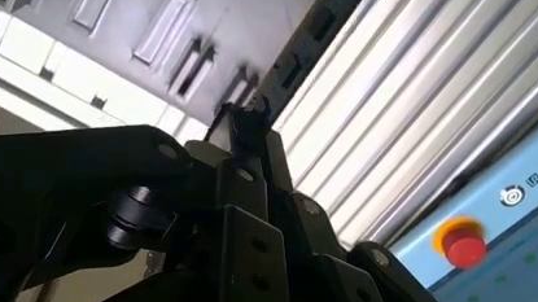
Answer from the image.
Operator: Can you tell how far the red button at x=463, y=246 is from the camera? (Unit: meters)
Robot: The red button at x=463, y=246 sits about 0.365 m away.
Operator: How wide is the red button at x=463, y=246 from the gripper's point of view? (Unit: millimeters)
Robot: That'd be about 28 mm.
